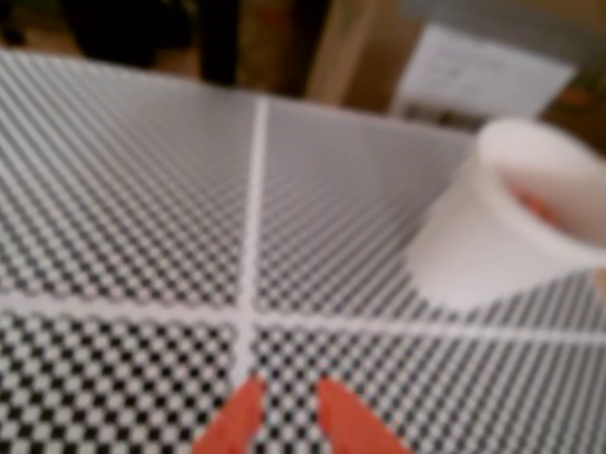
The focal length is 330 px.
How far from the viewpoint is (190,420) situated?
0.488 feet

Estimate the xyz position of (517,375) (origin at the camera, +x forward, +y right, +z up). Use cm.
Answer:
(20.2, 13.3, -8.8)

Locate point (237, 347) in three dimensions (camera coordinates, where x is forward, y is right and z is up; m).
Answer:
(0.171, -0.033, -0.060)

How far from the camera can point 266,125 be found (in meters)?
0.265

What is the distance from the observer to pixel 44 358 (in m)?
0.149

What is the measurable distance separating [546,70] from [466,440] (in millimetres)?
466

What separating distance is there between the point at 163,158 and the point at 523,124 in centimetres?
22.0

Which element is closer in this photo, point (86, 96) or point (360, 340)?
point (360, 340)

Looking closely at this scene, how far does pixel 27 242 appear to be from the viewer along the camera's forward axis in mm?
170

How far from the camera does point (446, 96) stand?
18.04 inches

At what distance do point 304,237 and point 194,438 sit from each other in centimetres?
12.3

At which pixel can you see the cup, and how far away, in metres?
(483, 251), 0.161 metres

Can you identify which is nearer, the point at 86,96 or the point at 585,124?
the point at 86,96

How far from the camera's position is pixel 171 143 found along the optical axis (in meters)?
0.231

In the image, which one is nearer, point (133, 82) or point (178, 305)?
point (178, 305)

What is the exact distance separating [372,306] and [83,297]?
0.518 ft

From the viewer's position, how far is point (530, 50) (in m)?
0.400

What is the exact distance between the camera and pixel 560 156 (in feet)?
0.612
